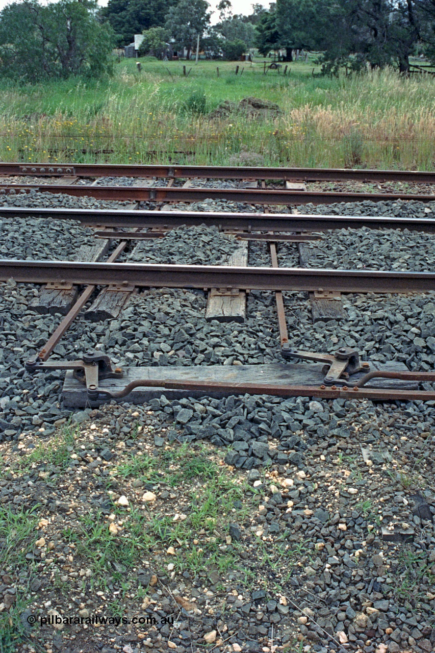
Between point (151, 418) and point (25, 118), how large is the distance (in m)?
11.5

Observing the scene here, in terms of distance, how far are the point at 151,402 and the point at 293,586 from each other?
4.69ft

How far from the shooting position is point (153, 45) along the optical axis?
51.4 m

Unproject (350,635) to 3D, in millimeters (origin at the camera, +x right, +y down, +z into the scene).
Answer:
(531, 1234, 2240)

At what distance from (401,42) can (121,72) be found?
13.3 m

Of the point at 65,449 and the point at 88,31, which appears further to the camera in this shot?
the point at 88,31

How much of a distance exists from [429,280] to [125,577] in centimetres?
367

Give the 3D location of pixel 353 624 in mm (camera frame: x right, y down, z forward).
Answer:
(552, 1208, 2277)

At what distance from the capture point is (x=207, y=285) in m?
4.98

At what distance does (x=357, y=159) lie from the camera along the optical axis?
33.2ft

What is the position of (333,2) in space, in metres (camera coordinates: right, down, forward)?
(5.65, -15.72, 27.30)

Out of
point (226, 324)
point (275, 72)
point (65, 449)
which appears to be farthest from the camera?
point (275, 72)

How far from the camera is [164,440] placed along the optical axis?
3.20 m

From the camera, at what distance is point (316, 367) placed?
3684 mm

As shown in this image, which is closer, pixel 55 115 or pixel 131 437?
pixel 131 437

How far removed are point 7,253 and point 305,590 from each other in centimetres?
440

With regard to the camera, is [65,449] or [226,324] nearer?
[65,449]

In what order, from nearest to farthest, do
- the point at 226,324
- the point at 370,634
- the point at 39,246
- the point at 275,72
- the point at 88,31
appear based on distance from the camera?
the point at 370,634 < the point at 226,324 < the point at 39,246 < the point at 88,31 < the point at 275,72

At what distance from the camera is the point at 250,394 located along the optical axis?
11.3ft

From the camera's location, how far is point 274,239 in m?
6.21

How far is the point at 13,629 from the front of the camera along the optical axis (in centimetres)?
223

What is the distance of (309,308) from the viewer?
186 inches

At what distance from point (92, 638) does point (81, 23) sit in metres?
24.4
